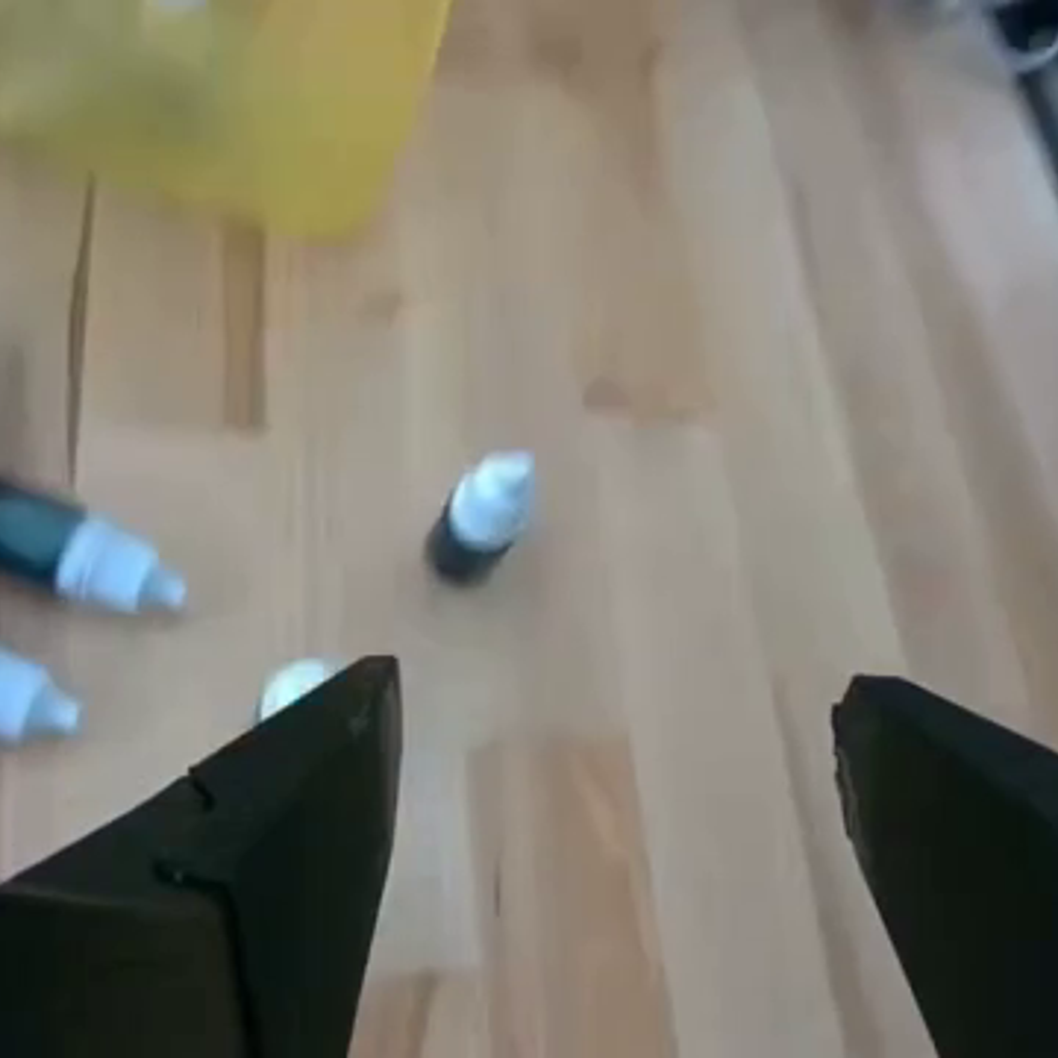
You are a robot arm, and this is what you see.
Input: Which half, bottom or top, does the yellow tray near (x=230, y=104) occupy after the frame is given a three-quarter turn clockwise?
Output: bottom
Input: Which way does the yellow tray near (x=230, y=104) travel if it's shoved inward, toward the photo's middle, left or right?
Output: right
